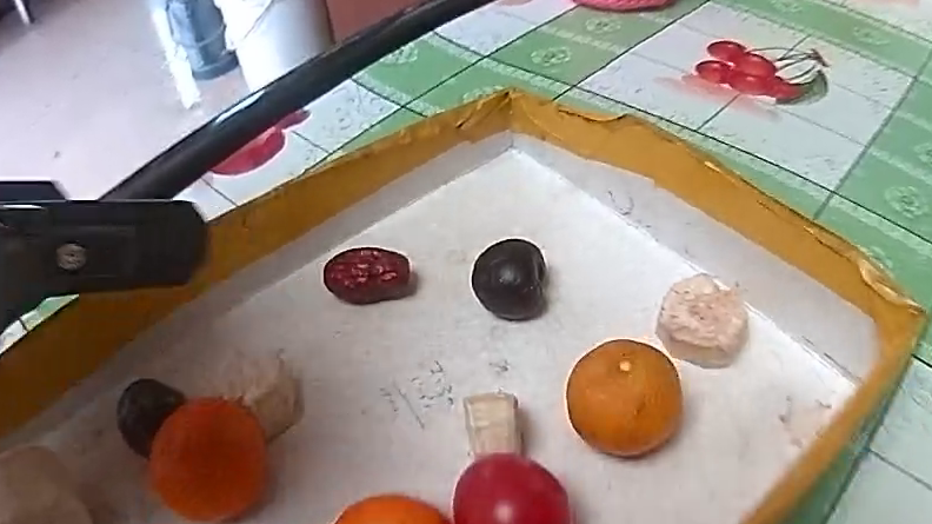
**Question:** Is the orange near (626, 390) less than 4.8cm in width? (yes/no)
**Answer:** yes

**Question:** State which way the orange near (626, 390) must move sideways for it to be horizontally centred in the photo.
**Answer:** left

